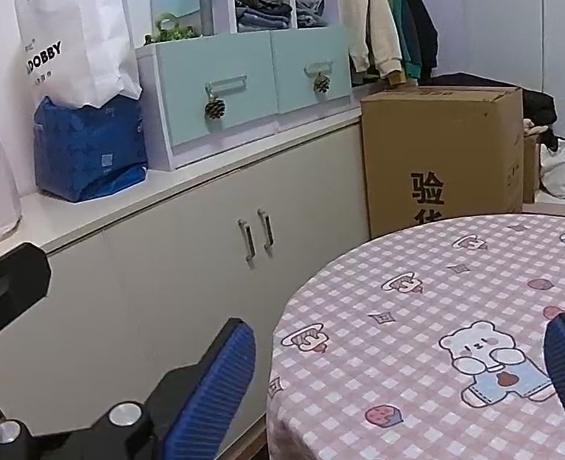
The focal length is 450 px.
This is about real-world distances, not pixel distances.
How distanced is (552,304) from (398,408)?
233 millimetres

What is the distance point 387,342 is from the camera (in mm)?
461

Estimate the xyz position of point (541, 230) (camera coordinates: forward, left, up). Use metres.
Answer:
(0.621, -0.396, -0.004)

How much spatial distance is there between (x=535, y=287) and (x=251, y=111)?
0.90 metres

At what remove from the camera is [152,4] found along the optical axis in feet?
4.17

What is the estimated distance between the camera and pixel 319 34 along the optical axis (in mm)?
1328

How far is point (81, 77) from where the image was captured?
860mm

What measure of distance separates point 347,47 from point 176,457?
1.53m

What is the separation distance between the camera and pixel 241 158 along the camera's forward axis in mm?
1084

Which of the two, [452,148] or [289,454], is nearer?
[289,454]

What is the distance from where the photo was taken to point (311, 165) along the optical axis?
1271 mm

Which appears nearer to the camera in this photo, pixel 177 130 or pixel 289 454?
pixel 289 454

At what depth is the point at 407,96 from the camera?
128.7 centimetres

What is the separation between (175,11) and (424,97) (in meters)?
0.79

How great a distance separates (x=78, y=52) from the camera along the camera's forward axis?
2.798 feet

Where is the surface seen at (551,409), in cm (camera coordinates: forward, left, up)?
(31.6, -21.8, -16.0)

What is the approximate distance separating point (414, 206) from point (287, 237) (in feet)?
1.41

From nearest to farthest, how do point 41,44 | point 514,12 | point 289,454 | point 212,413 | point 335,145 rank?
point 212,413
point 289,454
point 41,44
point 335,145
point 514,12

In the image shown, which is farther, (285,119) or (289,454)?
(285,119)

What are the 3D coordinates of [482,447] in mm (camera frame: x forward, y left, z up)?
(304, -147, -176)

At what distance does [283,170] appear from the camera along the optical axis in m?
1.18

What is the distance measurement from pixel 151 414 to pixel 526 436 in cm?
33.2

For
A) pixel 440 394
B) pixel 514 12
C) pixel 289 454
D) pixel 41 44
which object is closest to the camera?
pixel 440 394
